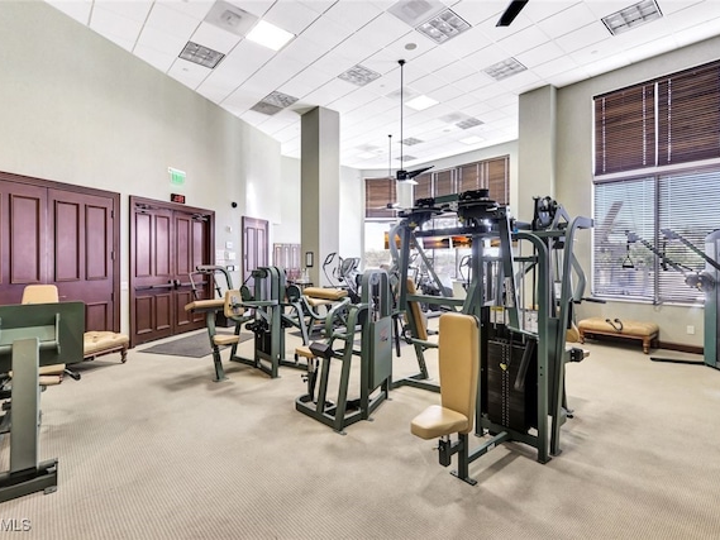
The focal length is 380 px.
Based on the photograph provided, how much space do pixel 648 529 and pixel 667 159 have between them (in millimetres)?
5986

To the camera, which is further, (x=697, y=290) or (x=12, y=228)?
(x=697, y=290)

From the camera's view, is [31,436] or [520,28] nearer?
[31,436]

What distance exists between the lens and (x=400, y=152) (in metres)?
10.7

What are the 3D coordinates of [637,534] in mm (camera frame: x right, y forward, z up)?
(1457, 2028, -1392)

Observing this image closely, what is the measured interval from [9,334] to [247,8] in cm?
441

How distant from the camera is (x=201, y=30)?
5.05 metres

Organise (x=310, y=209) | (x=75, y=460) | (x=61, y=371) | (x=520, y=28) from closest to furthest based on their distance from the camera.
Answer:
(x=75, y=460) → (x=61, y=371) → (x=520, y=28) → (x=310, y=209)

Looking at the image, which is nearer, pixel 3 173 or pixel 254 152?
pixel 3 173

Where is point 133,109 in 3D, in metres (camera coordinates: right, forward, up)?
(-3.54, 5.75, 2.51)

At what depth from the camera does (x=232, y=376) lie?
456cm

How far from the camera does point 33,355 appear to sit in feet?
7.53

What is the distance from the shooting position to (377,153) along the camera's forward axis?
35.5ft

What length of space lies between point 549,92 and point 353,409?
6.65m

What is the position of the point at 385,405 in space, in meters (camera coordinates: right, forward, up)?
(0.24, 3.68, -1.32)

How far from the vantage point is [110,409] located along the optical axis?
3520 millimetres

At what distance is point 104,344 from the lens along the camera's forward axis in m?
4.79

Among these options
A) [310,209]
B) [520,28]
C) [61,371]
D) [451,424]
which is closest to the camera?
[451,424]

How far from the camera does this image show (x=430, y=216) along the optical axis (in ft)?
12.6

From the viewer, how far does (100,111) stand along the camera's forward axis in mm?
5286

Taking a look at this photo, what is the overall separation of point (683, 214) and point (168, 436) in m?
7.48

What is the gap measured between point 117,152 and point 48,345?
13.9ft

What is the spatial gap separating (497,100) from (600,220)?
9.81ft
